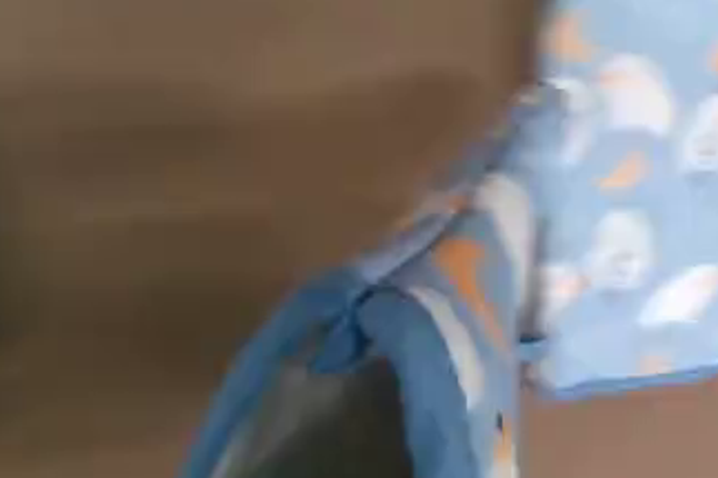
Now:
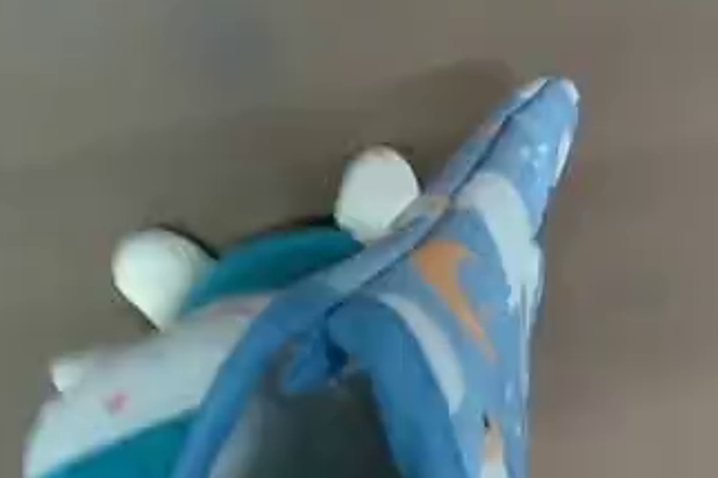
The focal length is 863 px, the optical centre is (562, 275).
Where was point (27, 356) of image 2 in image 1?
out of view
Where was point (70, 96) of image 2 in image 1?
out of view
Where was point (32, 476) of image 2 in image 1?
out of view
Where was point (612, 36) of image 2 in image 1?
out of view
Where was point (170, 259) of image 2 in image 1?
out of view
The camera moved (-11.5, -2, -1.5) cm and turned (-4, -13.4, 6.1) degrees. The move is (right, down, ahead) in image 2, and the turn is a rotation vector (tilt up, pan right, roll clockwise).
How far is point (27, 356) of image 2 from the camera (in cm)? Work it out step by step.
In image 1: out of view, so can't triangulate
Depth by eye ≈ 38.9 cm
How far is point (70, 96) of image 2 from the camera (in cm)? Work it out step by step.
In image 1: out of view, so can't triangulate
Depth by eye ≈ 34.5 cm
